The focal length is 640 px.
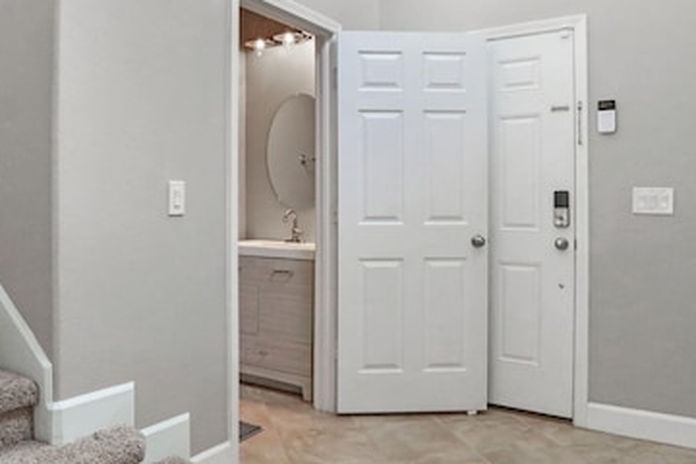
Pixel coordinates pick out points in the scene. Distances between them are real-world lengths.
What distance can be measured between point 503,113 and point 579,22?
1.82 ft

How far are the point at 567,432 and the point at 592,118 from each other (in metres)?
1.52

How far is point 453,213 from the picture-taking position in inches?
135

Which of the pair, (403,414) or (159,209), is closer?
(159,209)

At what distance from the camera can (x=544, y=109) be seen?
11.1 feet

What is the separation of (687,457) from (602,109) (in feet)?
5.28

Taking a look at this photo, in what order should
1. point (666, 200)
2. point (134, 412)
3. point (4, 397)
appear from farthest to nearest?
point (666, 200) > point (134, 412) > point (4, 397)

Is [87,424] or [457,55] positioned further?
[457,55]

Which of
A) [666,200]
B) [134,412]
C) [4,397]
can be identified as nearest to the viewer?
[4,397]

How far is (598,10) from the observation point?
10.7 ft

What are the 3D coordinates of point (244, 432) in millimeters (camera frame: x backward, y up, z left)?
(-3054, -957, 505)

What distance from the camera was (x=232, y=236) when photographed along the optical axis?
259 cm

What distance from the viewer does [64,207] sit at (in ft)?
6.13

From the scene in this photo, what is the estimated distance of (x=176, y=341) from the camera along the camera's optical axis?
233cm

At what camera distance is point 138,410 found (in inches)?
85.4

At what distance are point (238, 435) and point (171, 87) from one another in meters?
1.53

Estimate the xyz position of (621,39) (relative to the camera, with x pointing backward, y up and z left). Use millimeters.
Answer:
(-3213, 928, -1292)

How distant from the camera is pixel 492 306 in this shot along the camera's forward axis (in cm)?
356

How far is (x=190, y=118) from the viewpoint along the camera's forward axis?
236 cm

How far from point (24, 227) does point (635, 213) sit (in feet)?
8.90

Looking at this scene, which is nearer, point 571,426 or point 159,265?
point 159,265

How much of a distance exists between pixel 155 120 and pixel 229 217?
21.3 inches

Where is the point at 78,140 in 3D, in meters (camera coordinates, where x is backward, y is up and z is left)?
(-1.90, 0.29, 0.85)
